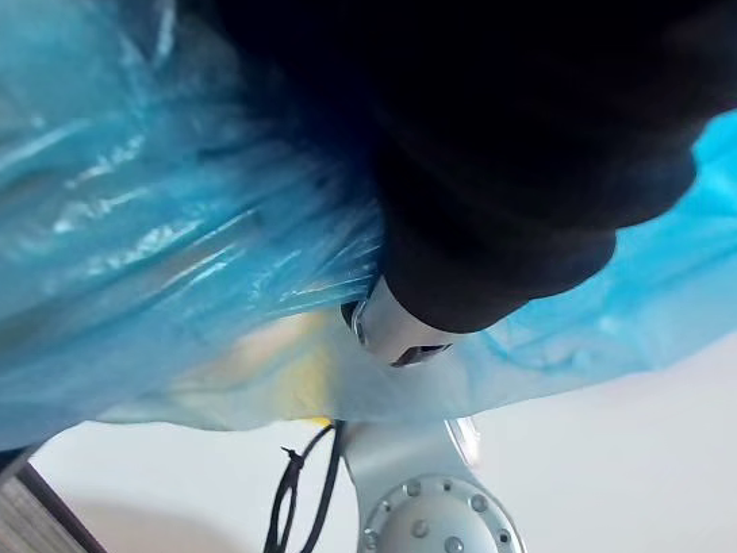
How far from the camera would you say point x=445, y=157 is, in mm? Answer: Roughly 70 mm
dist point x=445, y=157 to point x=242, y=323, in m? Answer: Roughly 0.095 m
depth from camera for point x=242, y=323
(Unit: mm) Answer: Roughly 139 mm
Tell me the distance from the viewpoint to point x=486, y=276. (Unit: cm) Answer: Roughly 8.5 cm
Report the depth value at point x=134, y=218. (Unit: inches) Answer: Roughly 3.8 in
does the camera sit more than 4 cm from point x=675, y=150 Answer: Yes
